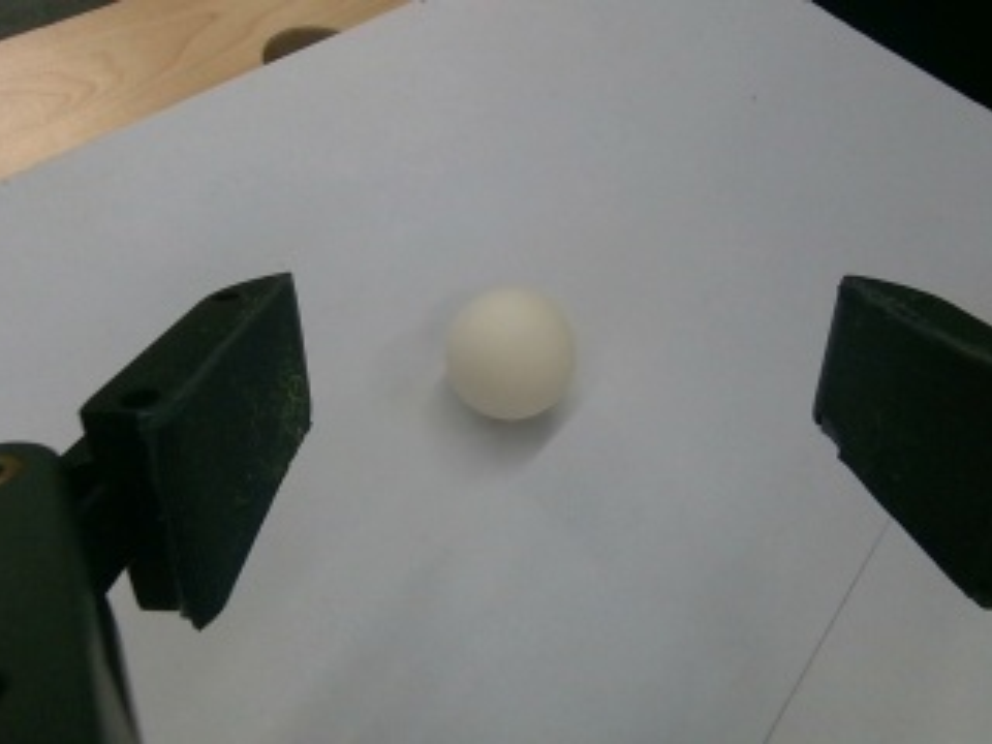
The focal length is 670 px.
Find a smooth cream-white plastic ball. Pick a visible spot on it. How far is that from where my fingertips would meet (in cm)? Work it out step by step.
Where the fingertips would meet: pixel (549, 342), depth ~ 10.8 cm
Smooth cream-white plastic ball: pixel (509, 336), depth ~ 19.1 cm
Forward = object depth - fingertip depth = 19.1 - 10.8 = 8.3 cm
Right of the fingertips ~ -0.8 cm
Down from the fingertips ~ -0.5 cm
Straight-line distance = sqrt(forward**2 + right**2 + down**2) = sqrt(8.3**2 + (-0.8)**2 + (-0.5)**2) = 8.4 cm
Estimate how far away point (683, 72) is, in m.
0.34
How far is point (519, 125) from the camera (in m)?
0.29
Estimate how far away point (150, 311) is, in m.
0.21
